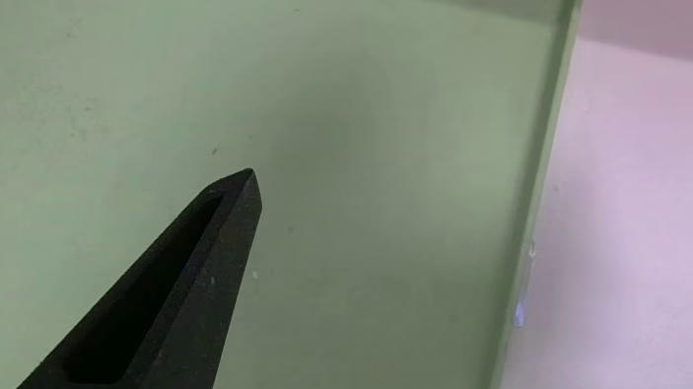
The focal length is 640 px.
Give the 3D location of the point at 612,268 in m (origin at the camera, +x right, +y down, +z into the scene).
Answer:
(0.092, 0.026, 0.210)

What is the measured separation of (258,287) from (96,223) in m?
0.064

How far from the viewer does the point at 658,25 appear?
9.24 inches

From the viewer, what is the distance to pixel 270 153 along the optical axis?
0.787 feet

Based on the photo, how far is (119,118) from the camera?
25.3 cm

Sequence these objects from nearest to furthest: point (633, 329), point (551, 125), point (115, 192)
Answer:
point (633, 329) < point (551, 125) < point (115, 192)

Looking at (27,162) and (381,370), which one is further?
(27,162)

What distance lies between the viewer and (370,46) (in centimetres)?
24.7

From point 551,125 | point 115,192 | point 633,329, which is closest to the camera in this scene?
point 633,329

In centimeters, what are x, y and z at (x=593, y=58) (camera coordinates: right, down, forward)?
(9.4, -5.2, 23.5)

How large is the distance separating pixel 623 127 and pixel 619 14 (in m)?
0.048

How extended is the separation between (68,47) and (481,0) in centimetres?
16.0

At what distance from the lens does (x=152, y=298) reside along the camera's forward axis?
3.53 inches

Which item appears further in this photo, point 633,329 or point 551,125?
point 551,125

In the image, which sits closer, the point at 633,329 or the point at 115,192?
the point at 633,329

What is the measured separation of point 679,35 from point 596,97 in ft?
0.141

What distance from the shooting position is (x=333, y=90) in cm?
24.4

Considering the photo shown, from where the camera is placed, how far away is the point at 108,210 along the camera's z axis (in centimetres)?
24.2

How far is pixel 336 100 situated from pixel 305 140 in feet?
0.062

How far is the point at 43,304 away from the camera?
9.26 inches

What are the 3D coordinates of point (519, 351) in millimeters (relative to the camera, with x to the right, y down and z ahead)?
(58, 52, 206)

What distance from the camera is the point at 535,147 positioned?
0.739 ft

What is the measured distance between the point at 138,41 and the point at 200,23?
24 mm
